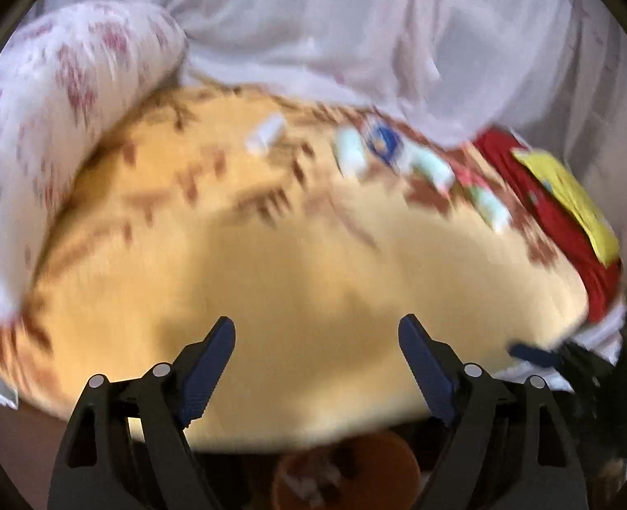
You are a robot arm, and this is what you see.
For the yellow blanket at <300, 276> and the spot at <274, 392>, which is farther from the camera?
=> The yellow blanket at <300, 276>
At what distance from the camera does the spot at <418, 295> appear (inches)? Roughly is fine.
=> 8 in
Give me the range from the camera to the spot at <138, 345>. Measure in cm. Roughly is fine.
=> 12 cm
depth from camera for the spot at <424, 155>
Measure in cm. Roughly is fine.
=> 38 cm
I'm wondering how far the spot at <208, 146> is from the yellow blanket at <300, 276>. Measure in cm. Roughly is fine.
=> 24 cm
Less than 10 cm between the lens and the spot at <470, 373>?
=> Yes
